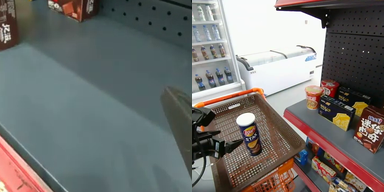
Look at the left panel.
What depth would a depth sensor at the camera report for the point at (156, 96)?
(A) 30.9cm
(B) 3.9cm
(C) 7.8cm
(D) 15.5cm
A
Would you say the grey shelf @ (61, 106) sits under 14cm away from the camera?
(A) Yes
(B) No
B
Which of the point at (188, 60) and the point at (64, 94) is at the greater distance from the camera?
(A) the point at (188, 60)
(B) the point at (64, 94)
A
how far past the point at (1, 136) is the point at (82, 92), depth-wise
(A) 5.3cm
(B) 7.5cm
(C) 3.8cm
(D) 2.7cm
A
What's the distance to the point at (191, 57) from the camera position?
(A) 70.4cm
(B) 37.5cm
B
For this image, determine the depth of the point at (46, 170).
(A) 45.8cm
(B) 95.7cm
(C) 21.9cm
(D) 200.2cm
C
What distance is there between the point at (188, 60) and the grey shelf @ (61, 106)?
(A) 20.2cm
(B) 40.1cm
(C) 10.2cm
A
